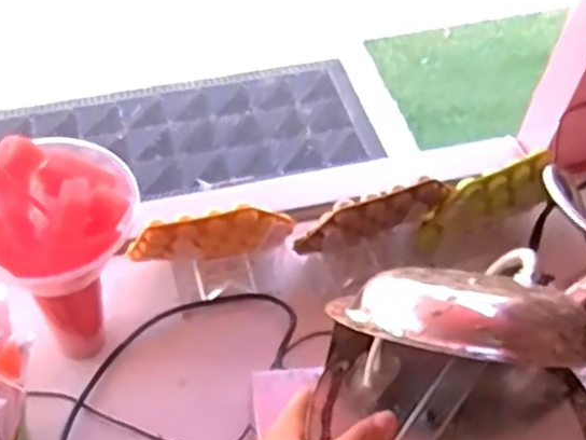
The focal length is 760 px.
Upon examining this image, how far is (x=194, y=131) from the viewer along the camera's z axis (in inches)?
93.67

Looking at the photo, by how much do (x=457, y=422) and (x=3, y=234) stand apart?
0.393 metres

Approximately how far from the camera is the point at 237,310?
0.854m

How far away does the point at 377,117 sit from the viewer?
2.573 m

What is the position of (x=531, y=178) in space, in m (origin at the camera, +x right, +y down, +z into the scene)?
(0.253, -0.044, 0.844)

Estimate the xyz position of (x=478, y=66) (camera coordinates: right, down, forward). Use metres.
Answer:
(0.619, -0.516, 2.645)

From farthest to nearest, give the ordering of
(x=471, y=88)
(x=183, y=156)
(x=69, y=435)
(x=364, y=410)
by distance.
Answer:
1. (x=471, y=88)
2. (x=183, y=156)
3. (x=69, y=435)
4. (x=364, y=410)

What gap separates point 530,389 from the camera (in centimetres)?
57.0

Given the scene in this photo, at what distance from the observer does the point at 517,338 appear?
1.507 ft

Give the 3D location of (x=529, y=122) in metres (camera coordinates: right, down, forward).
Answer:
(0.296, -0.123, 1.000)

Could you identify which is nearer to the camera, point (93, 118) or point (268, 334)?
point (268, 334)

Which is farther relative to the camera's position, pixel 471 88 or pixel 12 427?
pixel 471 88

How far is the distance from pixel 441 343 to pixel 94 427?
1.439 ft

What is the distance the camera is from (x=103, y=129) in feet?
7.634

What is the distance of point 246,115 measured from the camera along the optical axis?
2.453m

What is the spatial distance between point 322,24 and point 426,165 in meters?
1.777

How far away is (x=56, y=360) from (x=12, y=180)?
0.229 meters

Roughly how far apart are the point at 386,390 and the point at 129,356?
1.221 ft

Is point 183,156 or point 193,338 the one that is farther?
point 183,156

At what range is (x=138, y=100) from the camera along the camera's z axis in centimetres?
245.9

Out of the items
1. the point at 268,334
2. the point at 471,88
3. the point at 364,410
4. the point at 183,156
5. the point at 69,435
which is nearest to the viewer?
the point at 364,410

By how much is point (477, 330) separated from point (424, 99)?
2244mm

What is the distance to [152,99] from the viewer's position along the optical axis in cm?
248.2
